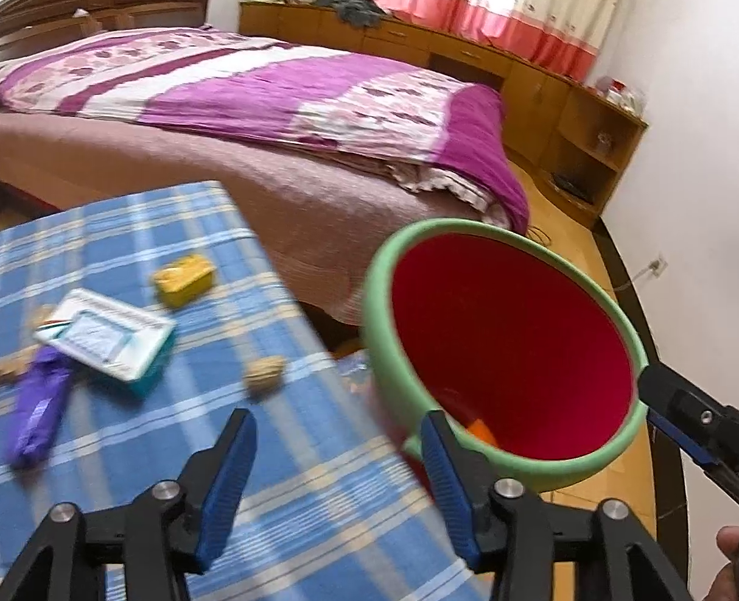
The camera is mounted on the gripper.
What's the range from the camera to point (322, 13) in m? Leave out the unit. 2.336
What's the range from the camera to point (89, 47) in m? Leave out the unit. 1.103
What's the range from the camera to point (610, 94) in m? Leave out the unit. 1.684
What's the range from the camera to point (501, 105) in m? Leave out the unit. 1.783
What's the range from the camera to point (41, 273) in m? Leave out the unit. 0.223
What's the range from the camera to point (246, 200) in m? Leave out the unit. 0.672
